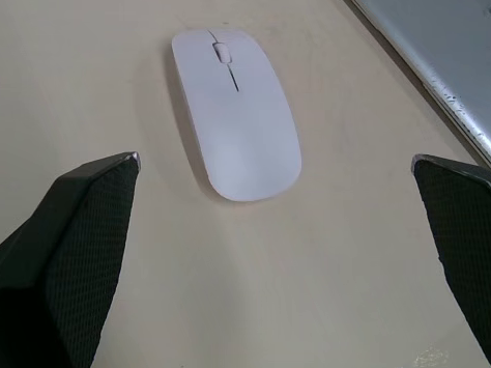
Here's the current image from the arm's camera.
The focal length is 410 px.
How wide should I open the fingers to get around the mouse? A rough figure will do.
6cm

